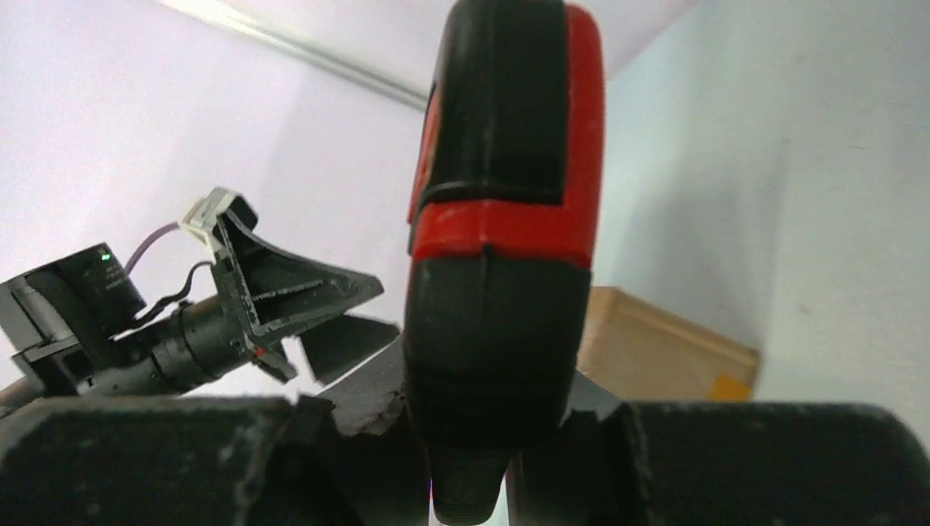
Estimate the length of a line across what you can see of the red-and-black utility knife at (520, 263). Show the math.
Physical size ≈ 2.0 cm
Opposite edges: (410, 251), (589, 271)
Size in pixels = sqrt((589 - 410)^2 + (271 - 251)^2) = 180 px
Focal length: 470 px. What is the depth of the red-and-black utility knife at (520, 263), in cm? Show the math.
Depth = focal length * physical size / size in pixels = 470 * 2.0 / 180 = 5.2 cm
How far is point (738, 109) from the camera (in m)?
0.411
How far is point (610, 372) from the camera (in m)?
0.285
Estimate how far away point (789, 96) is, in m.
0.361
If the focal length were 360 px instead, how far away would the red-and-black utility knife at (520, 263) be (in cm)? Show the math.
Depth = focal length * physical size / size in pixels = 360 * 2.0 / 180 = 4.0 cm
